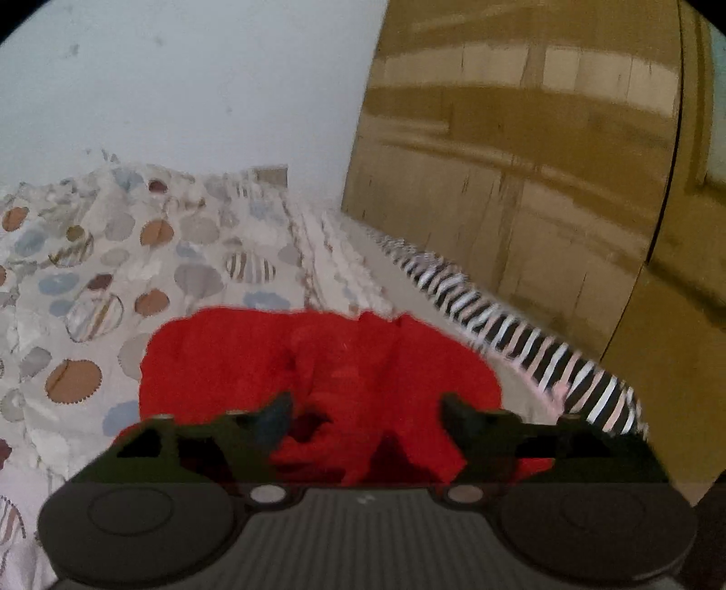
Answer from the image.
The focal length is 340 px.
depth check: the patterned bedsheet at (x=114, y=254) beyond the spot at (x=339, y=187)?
Nope.

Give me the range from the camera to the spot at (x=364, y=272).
Approx. 22.0 inches.

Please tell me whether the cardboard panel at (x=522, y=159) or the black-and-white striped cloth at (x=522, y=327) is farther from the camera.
The cardboard panel.

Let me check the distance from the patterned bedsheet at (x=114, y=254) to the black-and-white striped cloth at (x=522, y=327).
Approx. 26.6 inches.

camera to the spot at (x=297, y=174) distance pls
Approx. 55.7 inches.

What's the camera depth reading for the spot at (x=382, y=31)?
Approx. 46.2 inches.

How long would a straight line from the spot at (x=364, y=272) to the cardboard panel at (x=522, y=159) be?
Approx. 22.7 inches.

